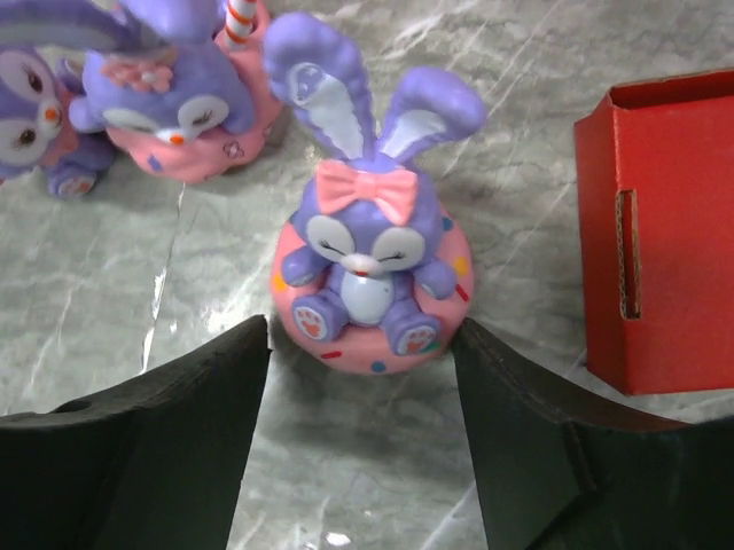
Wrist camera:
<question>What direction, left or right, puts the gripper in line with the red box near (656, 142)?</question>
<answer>right</answer>
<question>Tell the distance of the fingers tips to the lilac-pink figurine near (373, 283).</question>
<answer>3.7 cm</answer>
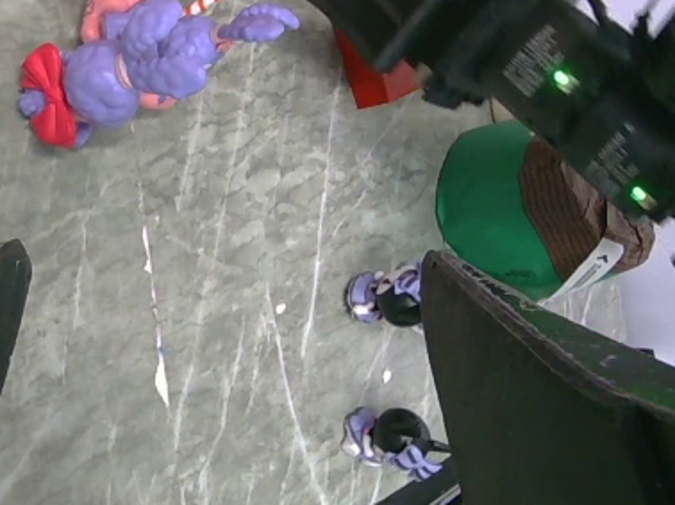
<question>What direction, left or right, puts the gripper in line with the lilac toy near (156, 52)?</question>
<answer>left</answer>
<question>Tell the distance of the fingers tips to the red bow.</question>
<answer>16.6 cm</answer>
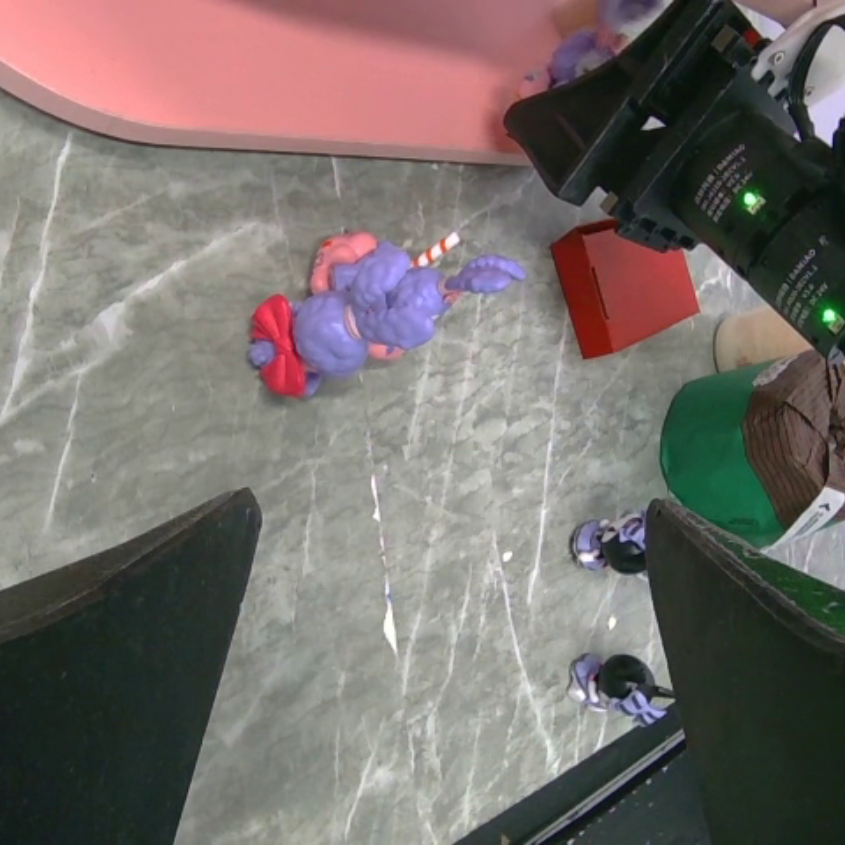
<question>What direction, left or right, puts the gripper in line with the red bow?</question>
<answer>left</answer>
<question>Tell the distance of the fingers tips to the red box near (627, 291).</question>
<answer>35.2 cm</answer>
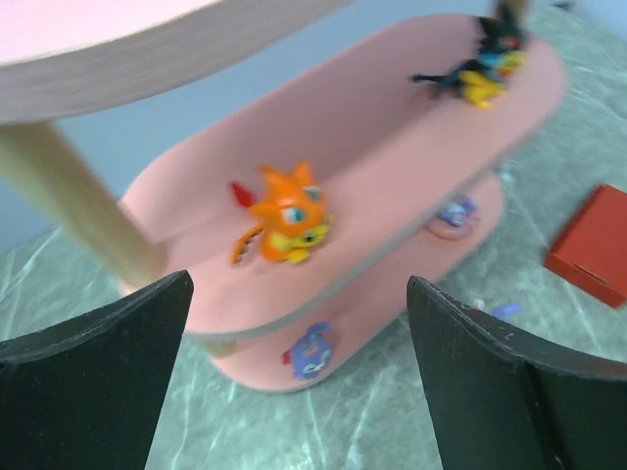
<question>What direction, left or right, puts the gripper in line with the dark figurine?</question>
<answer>right</answer>
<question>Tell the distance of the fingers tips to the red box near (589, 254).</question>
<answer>38.7 cm</answer>
